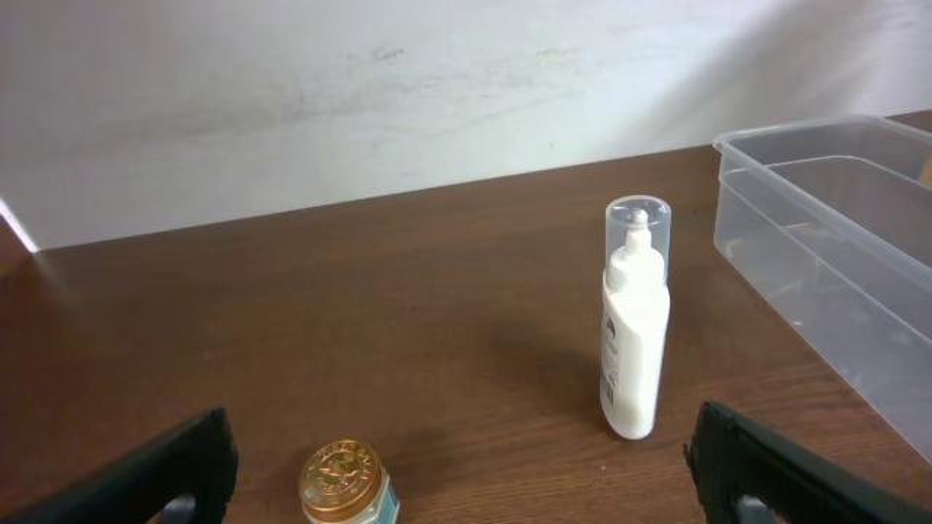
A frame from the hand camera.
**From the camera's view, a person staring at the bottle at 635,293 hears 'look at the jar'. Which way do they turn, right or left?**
Left.

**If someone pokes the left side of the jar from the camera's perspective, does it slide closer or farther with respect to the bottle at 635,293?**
Closer.

